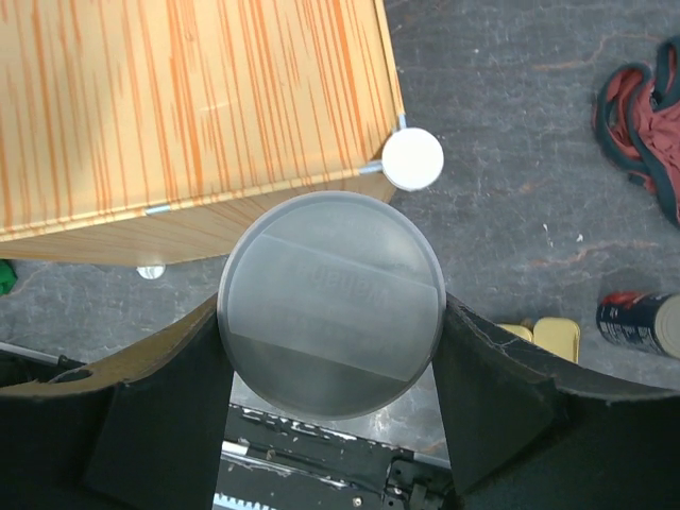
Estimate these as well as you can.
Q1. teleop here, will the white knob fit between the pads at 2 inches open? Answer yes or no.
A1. yes

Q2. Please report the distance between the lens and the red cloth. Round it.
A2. About 20 inches from the camera.

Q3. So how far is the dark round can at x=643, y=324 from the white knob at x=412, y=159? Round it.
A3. It comes to 15 inches.

